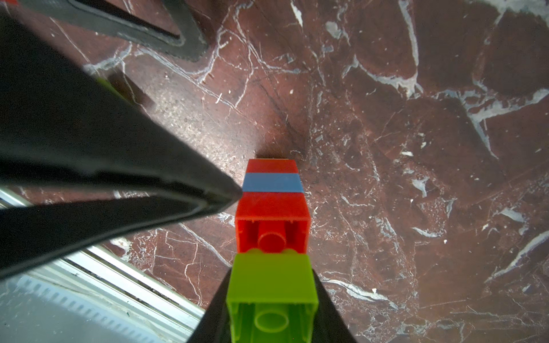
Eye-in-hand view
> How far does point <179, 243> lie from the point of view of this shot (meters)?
Roughly 0.220 m
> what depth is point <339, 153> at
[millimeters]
Roughly 175 mm
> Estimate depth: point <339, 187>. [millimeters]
Roughly 190 mm
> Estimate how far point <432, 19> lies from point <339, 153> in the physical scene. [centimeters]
Roughly 10.7 cm
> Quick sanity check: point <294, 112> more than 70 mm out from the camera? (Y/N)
Y
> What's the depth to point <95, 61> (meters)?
Roughly 0.145 m
